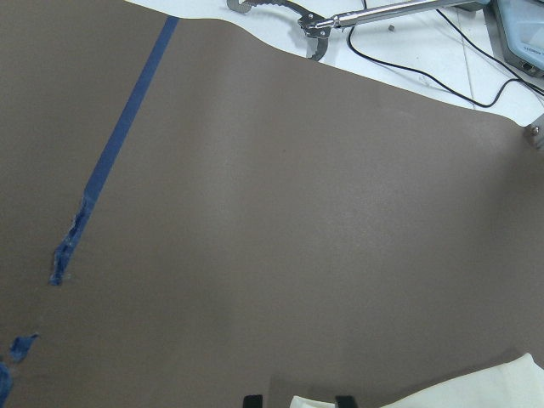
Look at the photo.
Identify the one closer to the camera: the spot at pixel (219, 45) or the spot at pixel (90, 364).

the spot at pixel (90, 364)

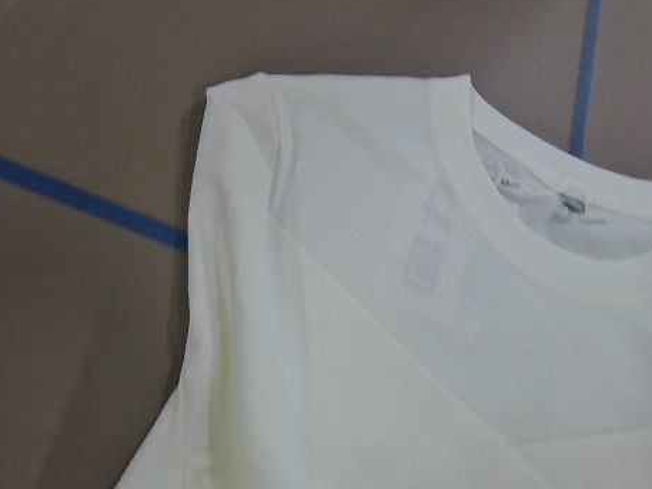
Identify the one closer to the camera: the spot at pixel (164, 22) or the spot at pixel (17, 140).

the spot at pixel (17, 140)

